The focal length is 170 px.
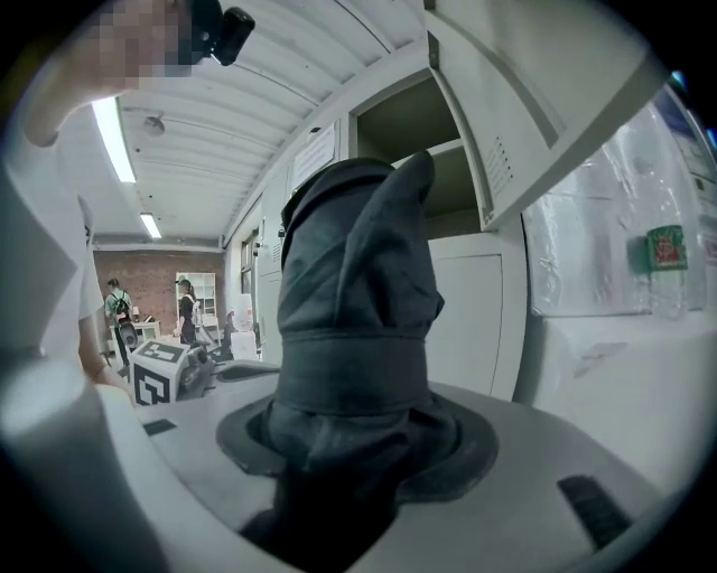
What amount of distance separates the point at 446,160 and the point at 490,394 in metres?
0.418

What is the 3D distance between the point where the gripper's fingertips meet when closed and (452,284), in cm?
18.2

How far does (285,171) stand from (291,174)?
3.25 inches

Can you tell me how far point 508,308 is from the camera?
0.168 metres

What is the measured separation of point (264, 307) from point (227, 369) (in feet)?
1.742

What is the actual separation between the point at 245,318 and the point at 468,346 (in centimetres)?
223.5

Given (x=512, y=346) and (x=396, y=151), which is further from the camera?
(x=396, y=151)

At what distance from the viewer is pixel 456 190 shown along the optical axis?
1.243ft

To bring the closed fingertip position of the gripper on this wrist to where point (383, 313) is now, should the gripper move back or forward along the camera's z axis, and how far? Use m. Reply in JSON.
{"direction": "back", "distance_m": 0.035}

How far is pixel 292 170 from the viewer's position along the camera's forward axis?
0.515 m

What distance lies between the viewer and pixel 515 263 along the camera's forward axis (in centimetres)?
16.1

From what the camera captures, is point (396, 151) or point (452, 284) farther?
point (396, 151)

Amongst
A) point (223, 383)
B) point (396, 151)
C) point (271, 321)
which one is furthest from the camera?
point (271, 321)

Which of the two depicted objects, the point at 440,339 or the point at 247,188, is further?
the point at 247,188

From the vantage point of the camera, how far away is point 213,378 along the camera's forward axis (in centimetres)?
16.2

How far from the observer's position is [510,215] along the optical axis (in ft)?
0.434

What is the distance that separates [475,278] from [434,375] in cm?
15.3

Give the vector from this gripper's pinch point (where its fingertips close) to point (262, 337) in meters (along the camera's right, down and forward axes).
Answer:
(-0.435, 0.168, 0.595)

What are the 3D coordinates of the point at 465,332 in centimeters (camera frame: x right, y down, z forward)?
(14.2, 5.8, 20.2)

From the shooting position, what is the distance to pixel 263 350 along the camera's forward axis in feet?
2.326

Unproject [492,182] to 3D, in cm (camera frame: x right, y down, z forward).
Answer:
(16.8, -13.4, 16.0)

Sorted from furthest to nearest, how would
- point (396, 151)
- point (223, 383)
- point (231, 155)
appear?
point (231, 155) > point (396, 151) > point (223, 383)

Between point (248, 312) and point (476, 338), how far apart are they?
2.219 m

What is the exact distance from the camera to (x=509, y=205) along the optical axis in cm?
11.9

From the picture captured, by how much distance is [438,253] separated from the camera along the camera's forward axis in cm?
22.6

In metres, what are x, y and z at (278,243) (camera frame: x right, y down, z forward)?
(-0.293, -0.167, 0.571)

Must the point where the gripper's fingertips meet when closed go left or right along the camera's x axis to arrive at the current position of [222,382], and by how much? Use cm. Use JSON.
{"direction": "left", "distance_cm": 16.0}
